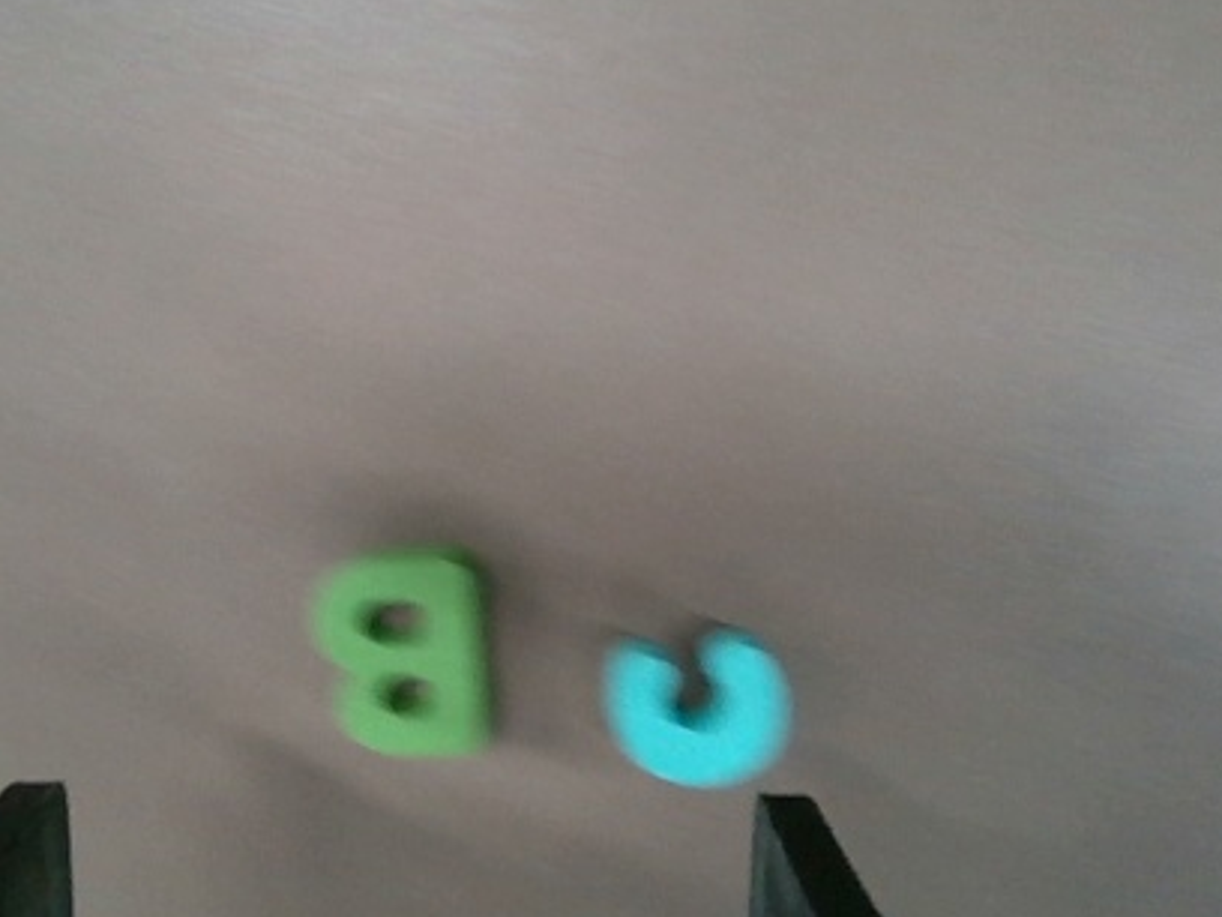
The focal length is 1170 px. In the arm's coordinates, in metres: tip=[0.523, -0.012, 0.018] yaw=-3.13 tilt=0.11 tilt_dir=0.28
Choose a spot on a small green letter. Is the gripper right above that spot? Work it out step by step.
Small green letter: pixel (399, 612)
Spot straight below the gripper: (437, 774)
Error right in the image ~ -0.005 m
Error up in the image ~ 0.029 m
Image right, in the arm's axes = (cos(yaw), sin(yaw)) = (cos(-3.13), sin(-3.13)) = (-1.000, -0.012)
Image up, in the arm's axes = (-sin(yaw), cos(yaw)) = (0.012, -1.000)
Move = error right * image right + error up * image up = -0.005 * (-1.000, -0.012) + 0.029 * (0.012, -1.000) = (0.005, -0.029) m
Goal = tip + move = (0.523, -0.012) + (0.005, -0.029) = (0.528, -0.041) m
Length of the move = sqrt(0.005**2 + (-0.029)**2) = 0.029 m
Lined up (within 0.02 m)? 0.029 >= 0.02, so no
